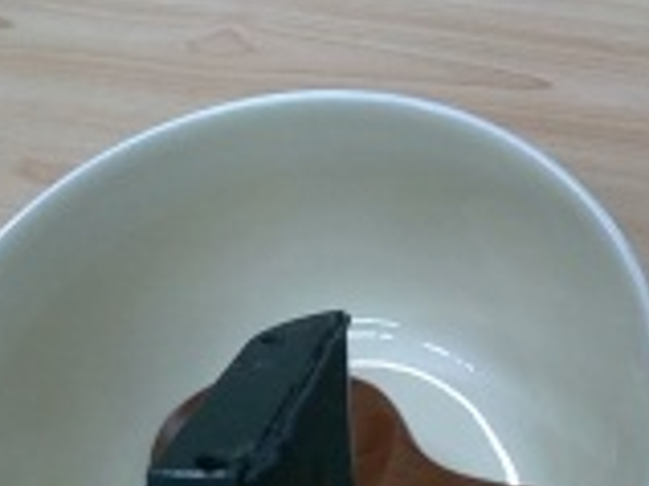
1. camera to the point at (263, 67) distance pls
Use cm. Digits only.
28.1
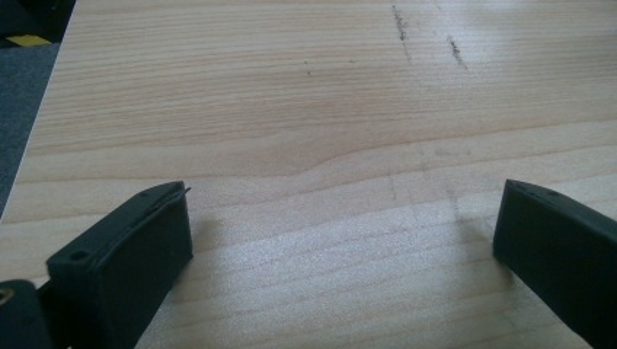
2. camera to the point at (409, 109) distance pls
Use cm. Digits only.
13.0
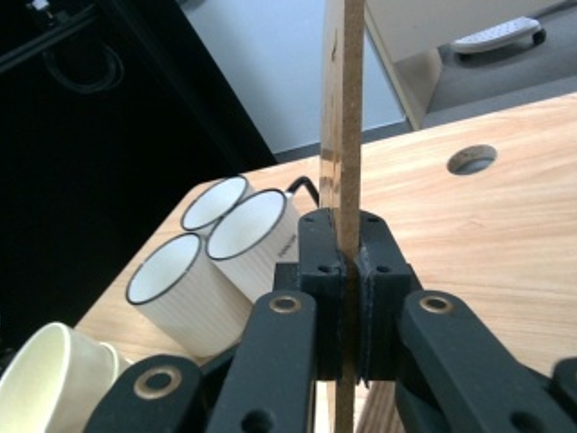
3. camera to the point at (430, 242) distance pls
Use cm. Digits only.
34.4
